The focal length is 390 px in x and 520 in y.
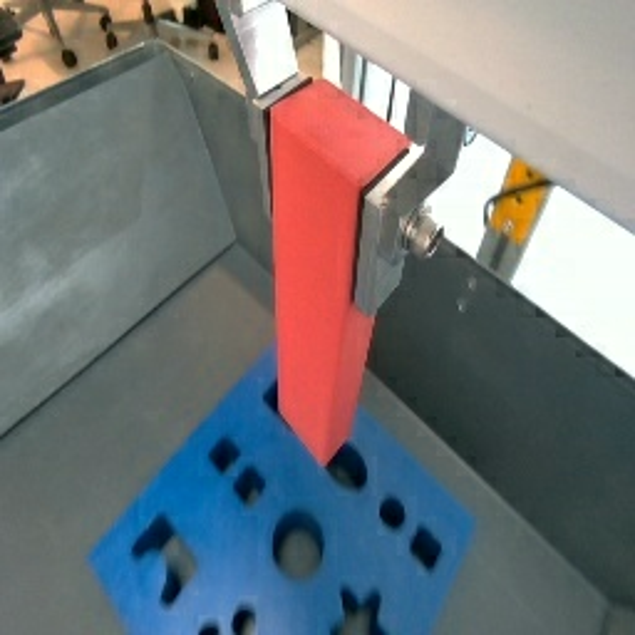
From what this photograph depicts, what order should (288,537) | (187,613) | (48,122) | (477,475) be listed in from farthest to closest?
1. (48,122)
2. (477,475)
3. (288,537)
4. (187,613)

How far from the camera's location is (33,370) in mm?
416

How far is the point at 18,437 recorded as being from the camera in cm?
40.4

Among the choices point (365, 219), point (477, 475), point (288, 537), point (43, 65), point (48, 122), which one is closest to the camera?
point (365, 219)

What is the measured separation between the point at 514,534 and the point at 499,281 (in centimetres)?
18.9

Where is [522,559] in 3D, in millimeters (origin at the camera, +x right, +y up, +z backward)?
(200, -171, -361)

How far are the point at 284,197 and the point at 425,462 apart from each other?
332mm

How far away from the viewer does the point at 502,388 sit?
14.06 inches

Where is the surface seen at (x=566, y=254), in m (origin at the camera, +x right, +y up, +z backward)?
(0.275, 0.051, -0.411)

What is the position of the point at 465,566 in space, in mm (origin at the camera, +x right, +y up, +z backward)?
(144, -174, -357)

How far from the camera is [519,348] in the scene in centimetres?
33.7

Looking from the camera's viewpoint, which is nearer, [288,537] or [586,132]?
[586,132]

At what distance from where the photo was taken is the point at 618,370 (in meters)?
0.29

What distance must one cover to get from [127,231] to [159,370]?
0.450ft

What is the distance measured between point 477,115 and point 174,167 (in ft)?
1.63

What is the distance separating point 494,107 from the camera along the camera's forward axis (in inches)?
2.71

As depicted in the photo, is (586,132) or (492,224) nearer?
(586,132)

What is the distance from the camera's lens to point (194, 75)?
0.50m

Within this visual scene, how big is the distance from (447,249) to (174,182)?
34.9 cm

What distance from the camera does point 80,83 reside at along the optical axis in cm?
46.4

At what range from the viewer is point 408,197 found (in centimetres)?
10.9

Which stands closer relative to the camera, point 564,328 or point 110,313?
point 564,328

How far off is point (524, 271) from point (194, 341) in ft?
1.27
